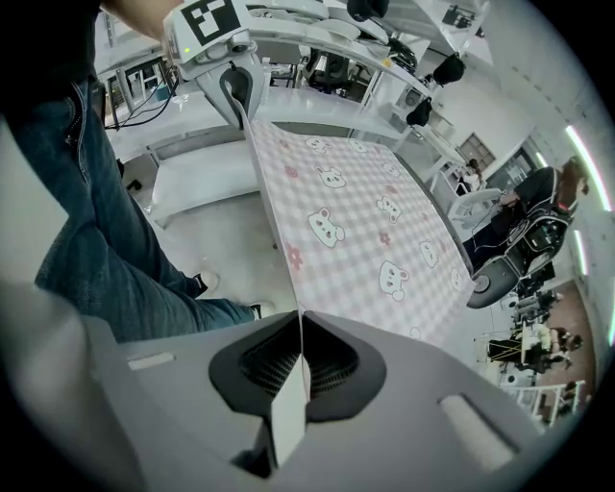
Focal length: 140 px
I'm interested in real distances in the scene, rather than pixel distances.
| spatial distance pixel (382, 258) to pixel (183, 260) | 109 cm |
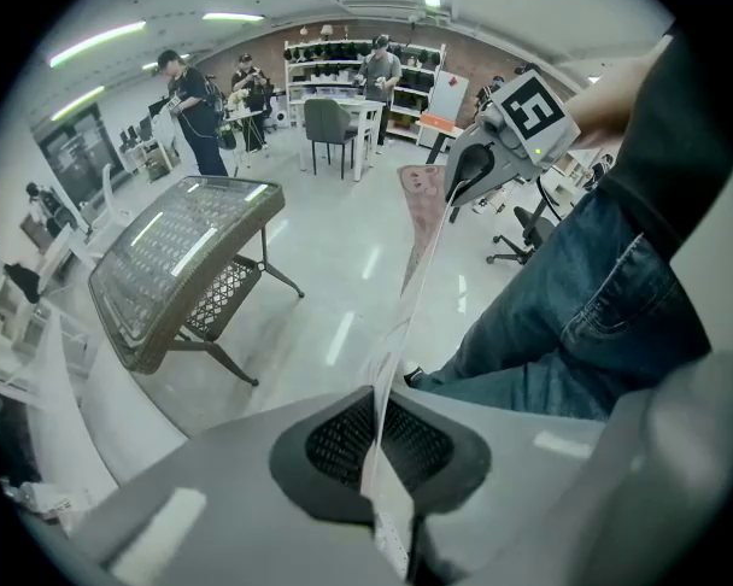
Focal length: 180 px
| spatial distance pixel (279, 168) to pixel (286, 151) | 63 cm |
